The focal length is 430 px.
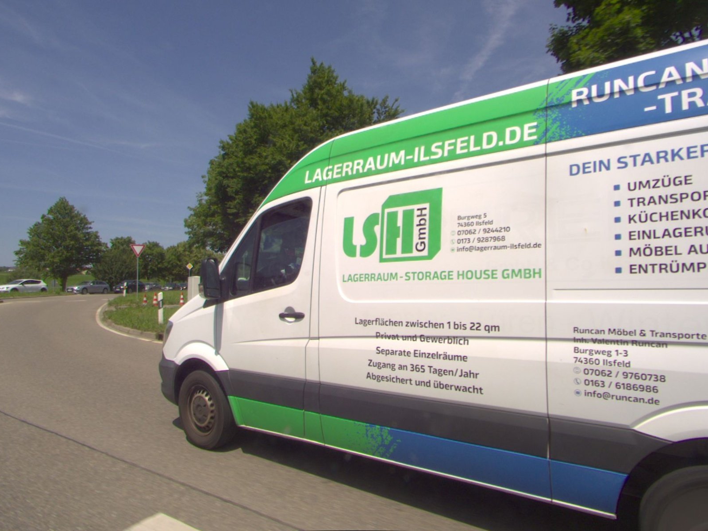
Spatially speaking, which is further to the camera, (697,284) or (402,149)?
(402,149)

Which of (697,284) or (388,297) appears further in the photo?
(388,297)

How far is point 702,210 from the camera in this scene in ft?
6.44

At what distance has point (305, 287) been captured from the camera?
3.16 metres

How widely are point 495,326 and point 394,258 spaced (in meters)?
0.77

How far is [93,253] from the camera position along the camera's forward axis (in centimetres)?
5636

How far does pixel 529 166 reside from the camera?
245 cm

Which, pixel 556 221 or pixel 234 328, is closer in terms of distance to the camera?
pixel 556 221

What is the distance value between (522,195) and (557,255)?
377 millimetres

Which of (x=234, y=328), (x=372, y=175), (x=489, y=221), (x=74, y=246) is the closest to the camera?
(x=489, y=221)

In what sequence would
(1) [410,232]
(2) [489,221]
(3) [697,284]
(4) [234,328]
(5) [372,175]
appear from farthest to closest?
(4) [234,328], (5) [372,175], (1) [410,232], (2) [489,221], (3) [697,284]

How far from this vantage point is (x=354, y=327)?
2917 millimetres

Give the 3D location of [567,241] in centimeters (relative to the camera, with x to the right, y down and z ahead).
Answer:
(110, -12, 226)

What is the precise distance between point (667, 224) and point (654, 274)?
0.23 metres

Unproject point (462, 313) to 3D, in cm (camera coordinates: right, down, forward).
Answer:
(63, 27, 251)

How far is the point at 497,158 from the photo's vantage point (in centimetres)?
256

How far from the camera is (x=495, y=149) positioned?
8.38ft

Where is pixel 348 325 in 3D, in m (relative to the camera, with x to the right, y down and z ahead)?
(-0.04, 0.39, 2.95)

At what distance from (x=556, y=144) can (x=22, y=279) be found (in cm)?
4728

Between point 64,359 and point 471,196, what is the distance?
865cm

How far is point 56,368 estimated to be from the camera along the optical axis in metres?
7.29

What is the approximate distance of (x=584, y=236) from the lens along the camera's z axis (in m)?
2.23

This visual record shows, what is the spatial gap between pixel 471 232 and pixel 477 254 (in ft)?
0.44
